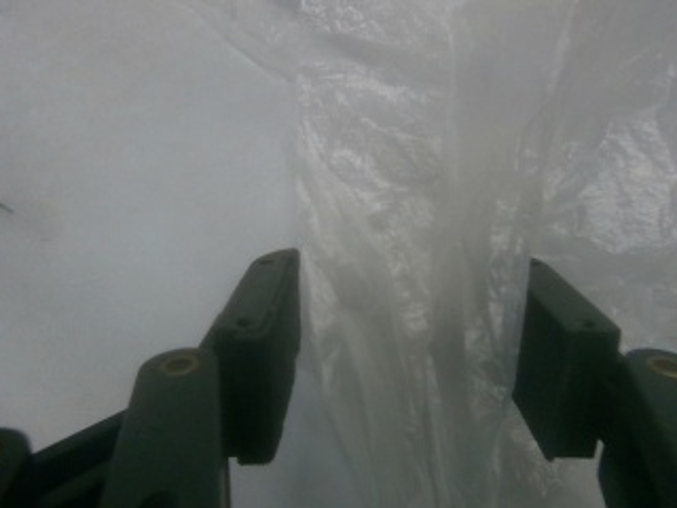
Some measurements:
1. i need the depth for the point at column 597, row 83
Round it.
0.12m
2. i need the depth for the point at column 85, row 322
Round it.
0.12m
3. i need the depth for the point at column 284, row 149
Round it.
0.11m
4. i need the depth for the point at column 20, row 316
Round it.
0.12m
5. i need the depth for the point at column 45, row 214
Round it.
0.13m
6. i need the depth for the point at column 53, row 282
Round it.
0.12m
